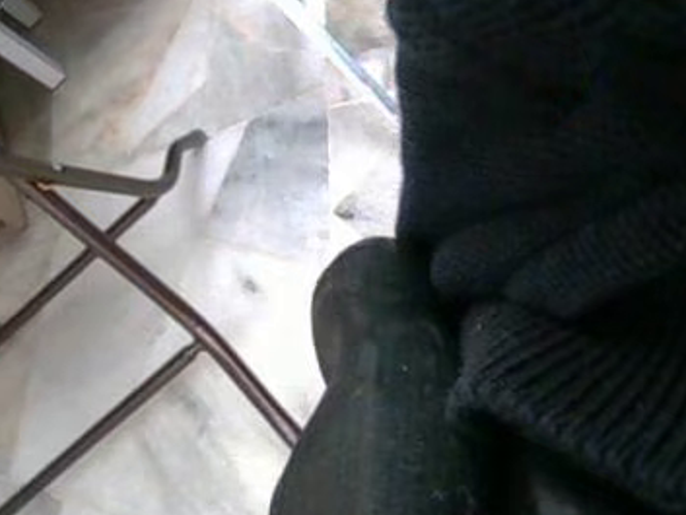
From the viewpoint of this photo, the spot at (444, 201) is 0.080 metres away.
The image puts the spot at (171, 55) at a depth of 1.324 metres.
Relative to the camera, the spot at (445, 208) sits at a depth of 0.081 metres.
The distance from the camera to the spot at (276, 218) exceeds that to the spot at (496, 166) by 0.981 metres.
From the viewpoint of this photo, the spot at (154, 286) is 0.817 metres away.
From the lens, the spot at (152, 500) is about 0.982 metres away.
The direct distance between the spot at (154, 286) and the spot at (276, 218) works out to 0.267 metres.
